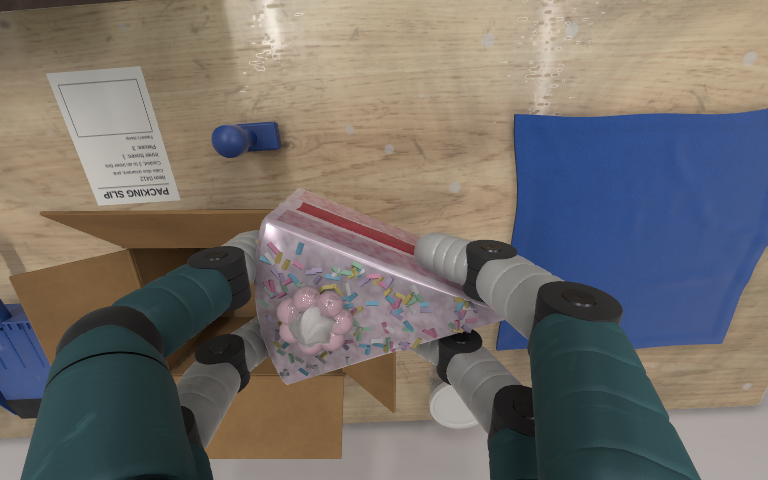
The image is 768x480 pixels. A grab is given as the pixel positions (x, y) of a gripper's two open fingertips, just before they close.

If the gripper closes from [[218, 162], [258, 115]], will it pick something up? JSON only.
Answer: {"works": true}

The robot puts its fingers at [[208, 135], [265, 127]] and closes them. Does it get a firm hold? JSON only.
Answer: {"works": true}

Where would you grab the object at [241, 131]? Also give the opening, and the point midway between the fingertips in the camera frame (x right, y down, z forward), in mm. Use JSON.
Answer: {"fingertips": [[230, 112], [247, 165]], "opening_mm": 52, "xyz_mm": [-148, -102, 332]}

